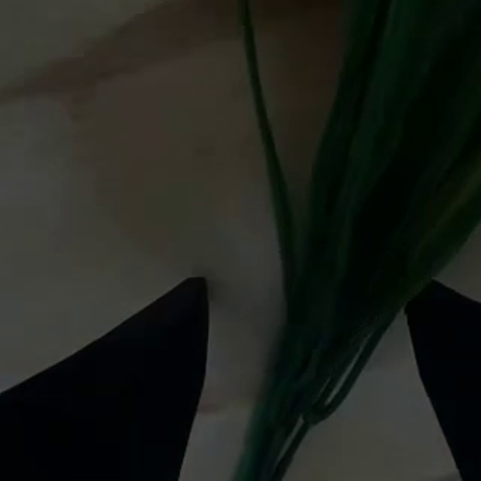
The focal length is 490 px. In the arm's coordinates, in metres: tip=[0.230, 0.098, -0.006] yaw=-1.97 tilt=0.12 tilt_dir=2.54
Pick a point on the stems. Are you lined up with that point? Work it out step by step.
Stems: pixel (301, 294)
Where the gripper would land: (314, 295)
Gap right in the image ≈ -0.003 m
Gap up in the image ≈ 0.004 m
Image right, in the arm's axes = (cos(yaw), sin(yaw)) = (cos(-1.97), sin(-1.97)) = (-0.389, -0.921)
Image up, in the arm's axes = (-sin(yaw), cos(yaw)) = (0.921, -0.389)
Move = gap right × image right + gap up × image up = -0.003 × (-0.389, -0.921) + 0.004 × (0.921, -0.389) = (0.005, 0.001) m
Target = tip + move = (0.230, 0.098) + (0.005, 0.001) = (0.235, 0.099) m
Length of the move = √(0.005² + 0.001²) = 0.005 m
Lined up (within 0.02 m)? 0.005 < 0.02, so yes
